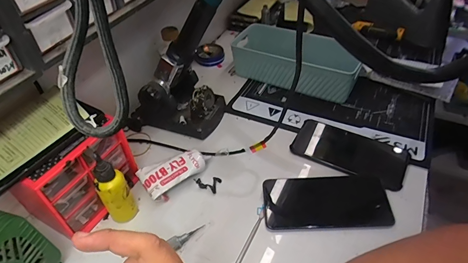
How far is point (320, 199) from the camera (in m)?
0.426
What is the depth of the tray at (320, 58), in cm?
63.5
